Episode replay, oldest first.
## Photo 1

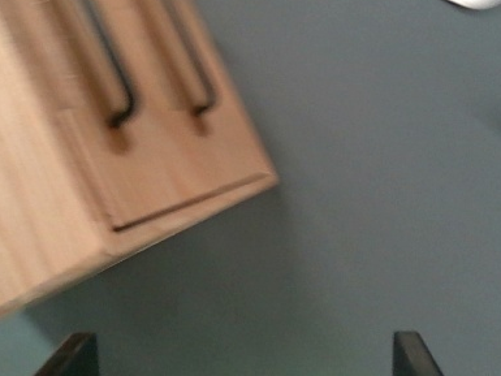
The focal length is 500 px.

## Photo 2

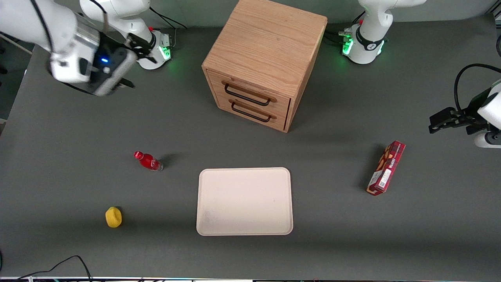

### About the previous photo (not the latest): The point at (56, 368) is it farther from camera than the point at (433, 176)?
nope

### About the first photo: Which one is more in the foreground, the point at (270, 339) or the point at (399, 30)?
the point at (399, 30)

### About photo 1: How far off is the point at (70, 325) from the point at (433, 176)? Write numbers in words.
sixty-three centimetres

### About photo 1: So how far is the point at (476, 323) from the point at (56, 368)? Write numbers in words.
fifty-eight centimetres

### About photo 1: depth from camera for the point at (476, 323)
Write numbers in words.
sixty centimetres

